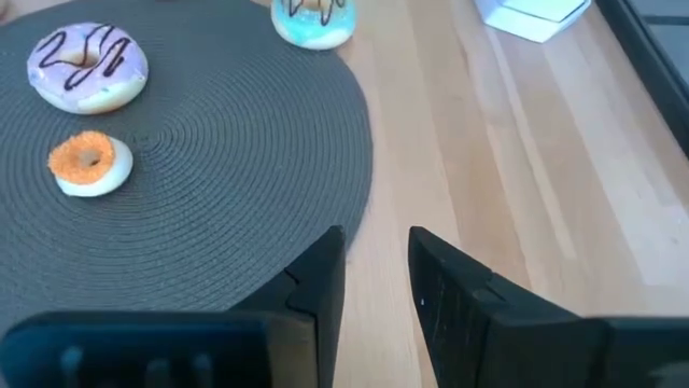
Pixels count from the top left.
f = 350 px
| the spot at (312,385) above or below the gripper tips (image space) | Below. |
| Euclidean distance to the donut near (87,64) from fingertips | 299 millimetres. |
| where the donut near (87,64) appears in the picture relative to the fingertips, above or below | Above. |
